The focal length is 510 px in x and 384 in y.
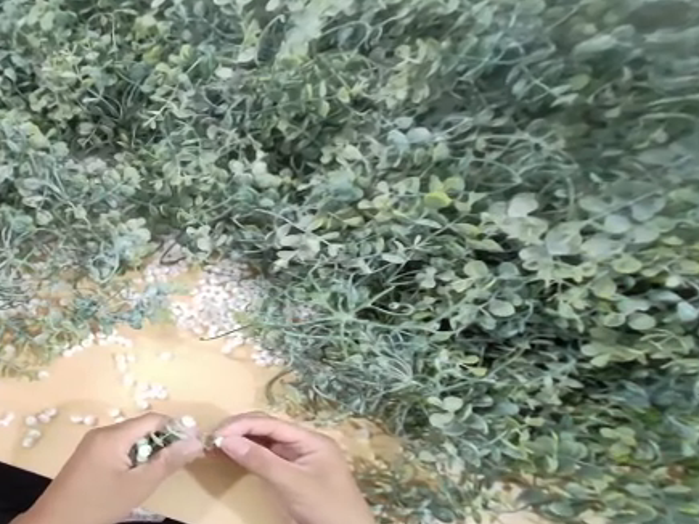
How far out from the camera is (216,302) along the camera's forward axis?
18.64 inches

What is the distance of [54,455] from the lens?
12.83 inches

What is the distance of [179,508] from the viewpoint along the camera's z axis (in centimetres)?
35.2

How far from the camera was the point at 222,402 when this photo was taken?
41.9 cm

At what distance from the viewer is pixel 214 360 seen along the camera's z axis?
1.446 ft

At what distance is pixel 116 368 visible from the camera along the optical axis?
393mm

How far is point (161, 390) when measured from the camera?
399mm

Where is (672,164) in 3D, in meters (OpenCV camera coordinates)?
(0.187, -0.078, 0.463)

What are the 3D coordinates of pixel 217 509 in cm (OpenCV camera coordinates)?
(-9.0, 25.1, 36.7)

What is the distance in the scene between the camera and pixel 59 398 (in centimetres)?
35.5

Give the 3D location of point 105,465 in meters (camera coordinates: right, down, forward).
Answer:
(-0.146, 0.177, 0.290)

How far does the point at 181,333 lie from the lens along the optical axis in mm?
443
